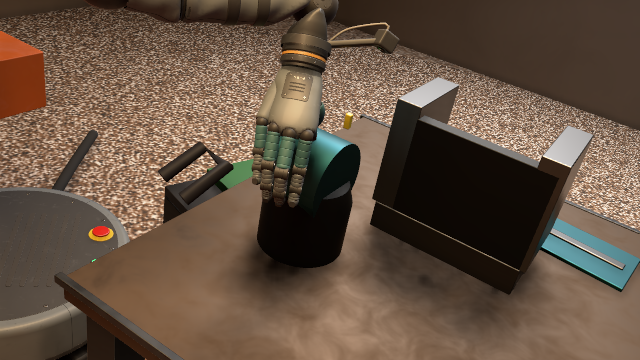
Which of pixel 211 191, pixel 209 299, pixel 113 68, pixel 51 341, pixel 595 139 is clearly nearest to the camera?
pixel 209 299

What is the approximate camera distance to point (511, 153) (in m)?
0.888

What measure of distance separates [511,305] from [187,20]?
0.634 m

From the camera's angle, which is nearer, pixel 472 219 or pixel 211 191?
pixel 472 219

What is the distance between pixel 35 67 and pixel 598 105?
105.82 inches

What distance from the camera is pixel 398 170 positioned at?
98.9 cm

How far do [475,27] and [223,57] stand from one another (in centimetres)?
137.0

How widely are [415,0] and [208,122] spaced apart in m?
1.677

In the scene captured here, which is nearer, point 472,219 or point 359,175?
point 472,219

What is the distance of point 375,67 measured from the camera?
121.67 inches

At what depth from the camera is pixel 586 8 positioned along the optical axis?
2.911 metres

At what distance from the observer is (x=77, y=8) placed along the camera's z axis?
306.5 cm

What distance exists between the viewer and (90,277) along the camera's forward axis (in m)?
0.827

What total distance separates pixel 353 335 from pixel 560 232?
520mm

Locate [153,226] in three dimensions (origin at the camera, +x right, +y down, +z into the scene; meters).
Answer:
(-0.451, 0.126, 1.636)

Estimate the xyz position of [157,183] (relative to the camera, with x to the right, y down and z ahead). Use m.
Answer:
(-0.490, 0.011, 1.819)

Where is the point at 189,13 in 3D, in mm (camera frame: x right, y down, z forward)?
(-153, -196, 710)

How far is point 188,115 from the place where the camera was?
7.373 feet

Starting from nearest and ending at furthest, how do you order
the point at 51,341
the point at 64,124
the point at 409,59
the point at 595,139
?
1. the point at 51,341
2. the point at 64,124
3. the point at 595,139
4. the point at 409,59

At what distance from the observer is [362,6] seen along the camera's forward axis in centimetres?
355.6

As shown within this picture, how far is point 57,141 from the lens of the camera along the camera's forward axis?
6.318 feet

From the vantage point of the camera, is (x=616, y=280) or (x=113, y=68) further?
(x=113, y=68)

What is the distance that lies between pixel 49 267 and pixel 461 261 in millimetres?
742
